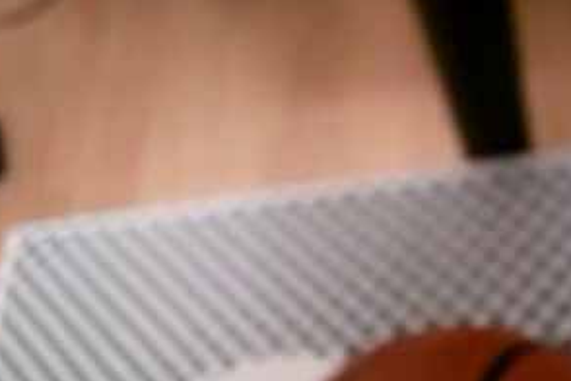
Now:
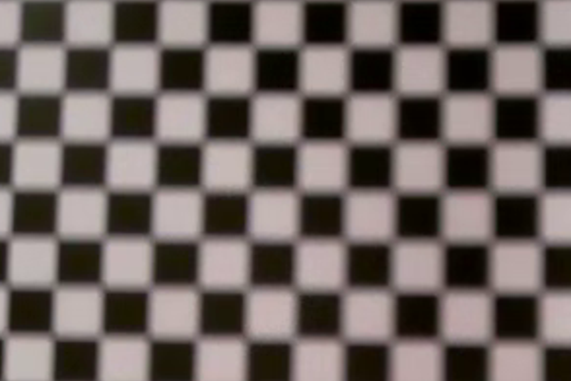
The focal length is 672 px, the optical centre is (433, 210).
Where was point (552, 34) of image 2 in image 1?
out of view
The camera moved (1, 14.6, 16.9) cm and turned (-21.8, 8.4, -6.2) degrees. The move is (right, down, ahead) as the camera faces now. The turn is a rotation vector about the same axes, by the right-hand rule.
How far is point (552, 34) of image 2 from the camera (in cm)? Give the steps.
Match in image 1: out of view, so can't triangulate
Depth ≈ 9.3 cm
